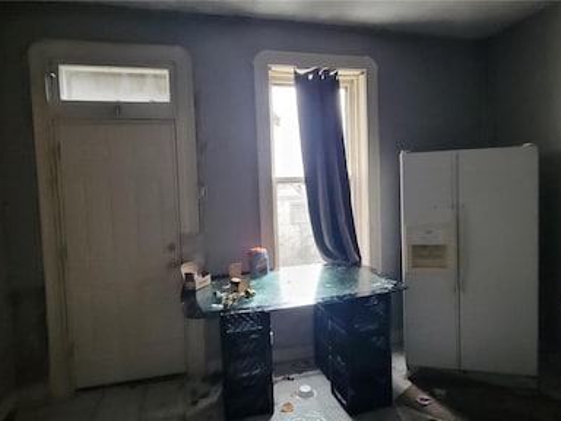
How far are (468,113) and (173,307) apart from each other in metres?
2.85

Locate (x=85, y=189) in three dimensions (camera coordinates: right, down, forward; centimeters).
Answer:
(-128, -14, 273)

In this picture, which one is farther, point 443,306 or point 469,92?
point 469,92

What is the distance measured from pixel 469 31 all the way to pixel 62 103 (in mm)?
3040

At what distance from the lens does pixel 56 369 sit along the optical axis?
2739mm

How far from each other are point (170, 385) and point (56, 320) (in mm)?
871

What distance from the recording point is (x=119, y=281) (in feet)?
9.25

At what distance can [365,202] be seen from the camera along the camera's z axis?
3.23 metres

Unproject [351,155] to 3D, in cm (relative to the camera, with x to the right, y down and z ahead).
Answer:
(59, -45, 330)

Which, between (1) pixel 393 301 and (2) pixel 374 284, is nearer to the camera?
(2) pixel 374 284

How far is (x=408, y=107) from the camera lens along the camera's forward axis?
10.6 ft

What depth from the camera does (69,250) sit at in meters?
2.75

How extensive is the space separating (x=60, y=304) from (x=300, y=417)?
1.73 metres

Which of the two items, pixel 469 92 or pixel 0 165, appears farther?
pixel 469 92

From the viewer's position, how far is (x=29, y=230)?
2.72 metres

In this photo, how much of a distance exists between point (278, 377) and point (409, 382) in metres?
0.91

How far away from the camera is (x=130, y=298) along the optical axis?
9.32 feet

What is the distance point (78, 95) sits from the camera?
8.92ft

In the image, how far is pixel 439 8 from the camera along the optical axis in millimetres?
2717

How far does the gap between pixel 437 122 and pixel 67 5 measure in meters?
2.81

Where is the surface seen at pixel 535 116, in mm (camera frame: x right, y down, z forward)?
(1911, -704, 2908)
